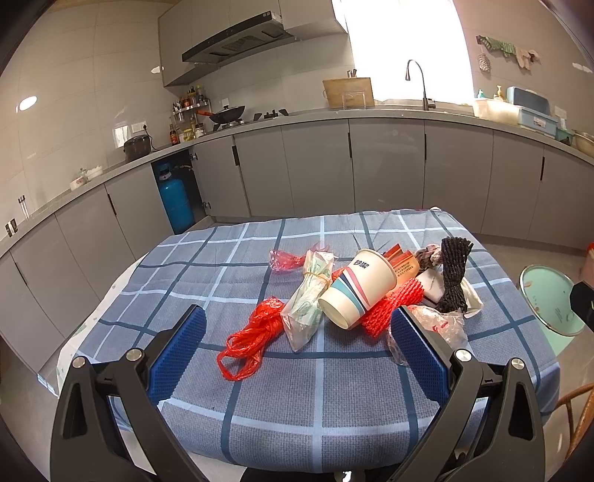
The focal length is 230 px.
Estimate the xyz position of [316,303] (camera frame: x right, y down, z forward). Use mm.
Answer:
(25, 76, 283)

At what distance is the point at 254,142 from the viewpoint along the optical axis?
1411 millimetres

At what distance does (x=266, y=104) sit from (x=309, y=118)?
0.834 m

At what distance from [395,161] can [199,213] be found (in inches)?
66.31

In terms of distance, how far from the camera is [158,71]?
1493mm

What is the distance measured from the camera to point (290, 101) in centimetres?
165.8

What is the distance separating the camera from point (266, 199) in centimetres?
162.1

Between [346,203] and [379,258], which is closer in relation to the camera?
[379,258]

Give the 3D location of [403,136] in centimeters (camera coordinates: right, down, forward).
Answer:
(56.9, -57.2, 103.8)

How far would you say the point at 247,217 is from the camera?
1.779m

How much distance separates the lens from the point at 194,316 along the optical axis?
0.311 ft

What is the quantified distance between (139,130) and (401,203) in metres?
2.252

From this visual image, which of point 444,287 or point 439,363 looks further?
point 444,287

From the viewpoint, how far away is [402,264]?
1.097 ft

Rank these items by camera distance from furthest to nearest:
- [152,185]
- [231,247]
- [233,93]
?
[233,93]
[152,185]
[231,247]

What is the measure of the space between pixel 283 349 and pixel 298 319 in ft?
0.200

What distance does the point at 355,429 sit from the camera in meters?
0.177

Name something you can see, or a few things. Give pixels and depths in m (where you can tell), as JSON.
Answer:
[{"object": "desk", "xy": [260, 389], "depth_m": 0.237}, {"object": "striped paper cup", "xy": [358, 289], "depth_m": 0.250}, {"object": "red foam net sleeve", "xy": [394, 304]}, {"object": "orange packet", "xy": [403, 265], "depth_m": 0.334}, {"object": "small red plastic scrap", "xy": [288, 259], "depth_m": 0.427}]
